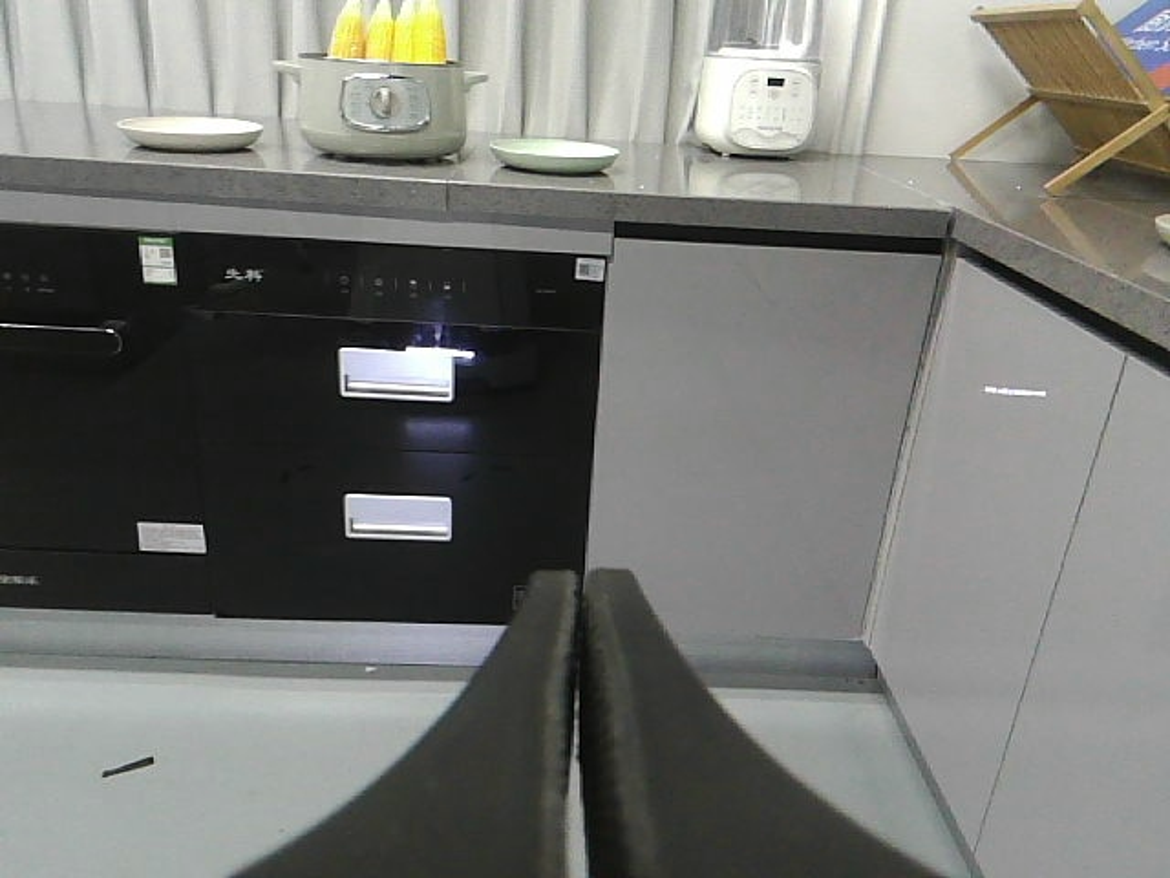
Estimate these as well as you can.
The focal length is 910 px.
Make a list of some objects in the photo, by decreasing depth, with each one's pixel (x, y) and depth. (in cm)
1. white rice cooker: [761, 66], 156.1 cm
2. wooden dish rack: [1072, 61], 145.5 cm
3. yellow corn cob: [379, 44], 138.8 cm
4. yellow corn cob: [403, 35], 136.9 cm
5. yellow corn cob: [428, 35], 136.4 cm
6. yellow corn cob: [348, 41], 136.0 cm
7. white plate: [554, 156], 129.0 cm
8. white plate: [176, 134], 125.5 cm
9. gray cooking pot: [346, 107], 125.2 cm

